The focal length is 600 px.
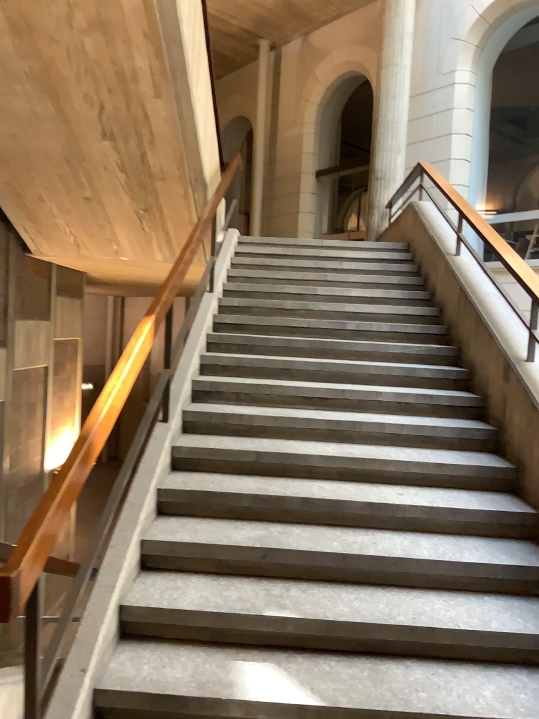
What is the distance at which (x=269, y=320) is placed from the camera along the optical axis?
499cm

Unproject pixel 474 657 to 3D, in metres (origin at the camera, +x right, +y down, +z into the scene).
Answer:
(0.84, 1.24, 2.44)

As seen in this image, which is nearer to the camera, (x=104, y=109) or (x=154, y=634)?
(x=154, y=634)

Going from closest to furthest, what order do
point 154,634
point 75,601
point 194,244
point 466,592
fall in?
point 75,601 < point 154,634 < point 466,592 < point 194,244

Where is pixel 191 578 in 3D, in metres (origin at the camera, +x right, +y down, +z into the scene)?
(-0.34, 1.01, 2.66)

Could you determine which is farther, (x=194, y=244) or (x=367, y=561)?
(x=194, y=244)

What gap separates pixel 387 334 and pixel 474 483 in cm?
172

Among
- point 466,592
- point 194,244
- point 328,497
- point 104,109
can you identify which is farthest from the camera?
point 104,109

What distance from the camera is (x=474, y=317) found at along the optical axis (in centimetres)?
429

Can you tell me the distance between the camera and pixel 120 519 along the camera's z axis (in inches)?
103

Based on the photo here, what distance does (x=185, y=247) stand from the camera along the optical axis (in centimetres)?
393

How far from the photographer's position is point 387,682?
7.42 feet

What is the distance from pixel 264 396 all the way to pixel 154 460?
1301mm

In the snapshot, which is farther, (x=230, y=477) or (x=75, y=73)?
(x=75, y=73)

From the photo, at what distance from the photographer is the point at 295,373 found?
4.29m

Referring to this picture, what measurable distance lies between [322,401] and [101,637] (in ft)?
7.14

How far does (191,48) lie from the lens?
4254 mm

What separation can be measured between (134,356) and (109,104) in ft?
9.96

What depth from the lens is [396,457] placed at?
3557mm

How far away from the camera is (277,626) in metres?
2.43

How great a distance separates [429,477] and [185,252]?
6.74 ft

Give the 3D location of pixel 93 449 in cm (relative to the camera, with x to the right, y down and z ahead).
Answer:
(-60, 33, 205)

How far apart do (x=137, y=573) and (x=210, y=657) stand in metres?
0.52
